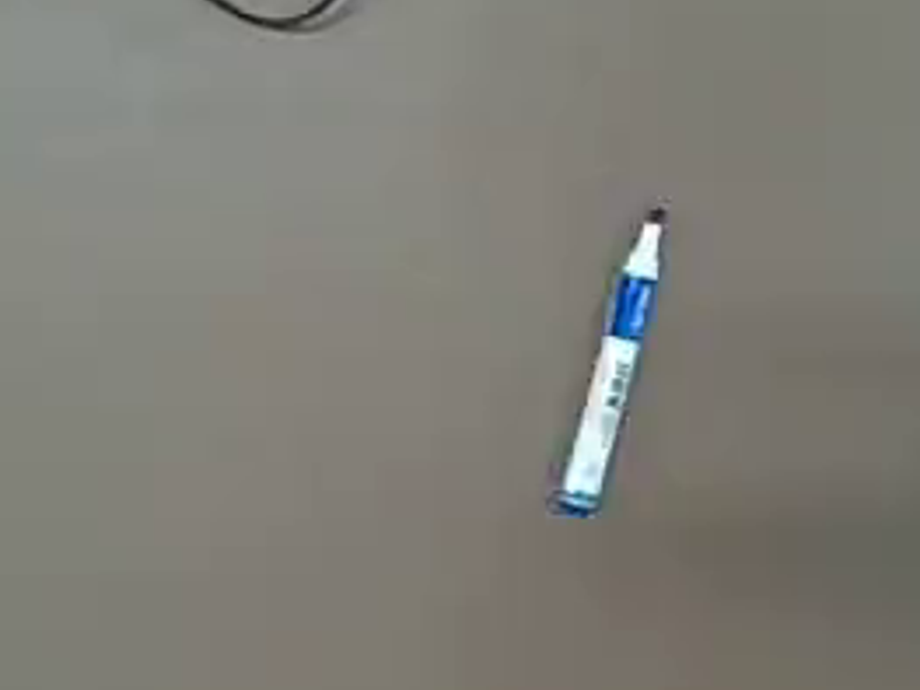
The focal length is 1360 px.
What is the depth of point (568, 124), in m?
0.585
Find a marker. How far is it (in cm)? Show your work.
Location: (613, 376)
Endpoints: (574, 513), (657, 209)
Size in pixels = √((657 − 574)² + (513 − 209)²) = 315 px
Real size ≈ 13.7 cm
Distance from the camera = focal length × real size / size in pixels = 1360 × 13.7 / 315 = 59.1 cm
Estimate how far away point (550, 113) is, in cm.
58.5
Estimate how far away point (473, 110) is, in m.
0.586
